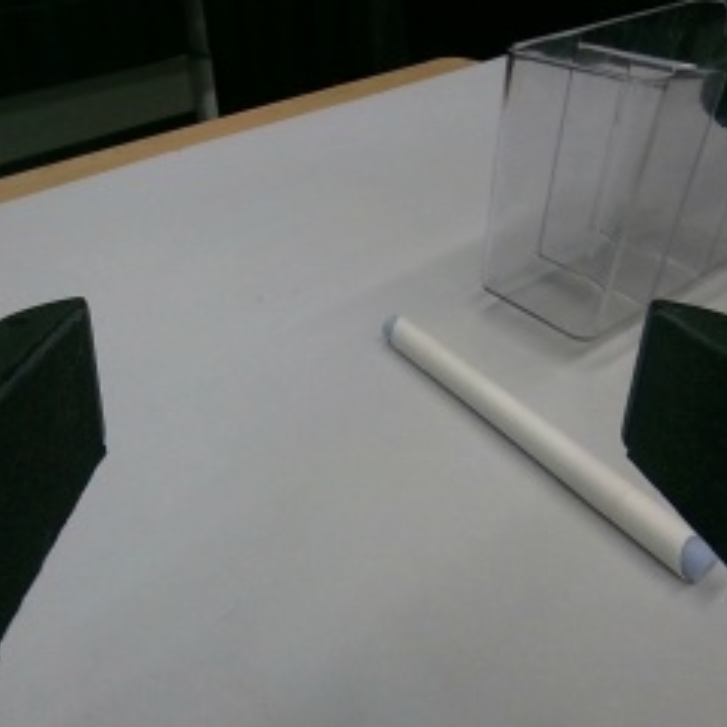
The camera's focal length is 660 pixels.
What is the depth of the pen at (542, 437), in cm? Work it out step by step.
Physical span ≈ 14.3 cm
Opposite edges: (394, 318), (707, 571)
Apparent span = √((707 − 394)² + (571 − 318)²) = 402 px
Distance = focal length × physical span ÷ apparent span = 660 × 14.3 ÷ 402 = 23.5 cm
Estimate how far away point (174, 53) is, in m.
2.016
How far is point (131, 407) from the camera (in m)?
0.262
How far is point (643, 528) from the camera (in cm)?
19.5
